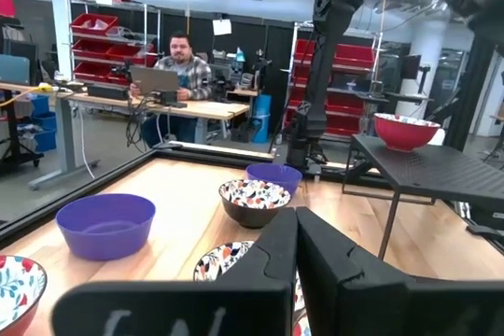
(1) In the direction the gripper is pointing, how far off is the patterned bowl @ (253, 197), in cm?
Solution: 40
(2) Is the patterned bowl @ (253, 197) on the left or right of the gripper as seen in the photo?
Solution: left
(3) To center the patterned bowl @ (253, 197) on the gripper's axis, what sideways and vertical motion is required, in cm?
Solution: left: 4, then down: 18
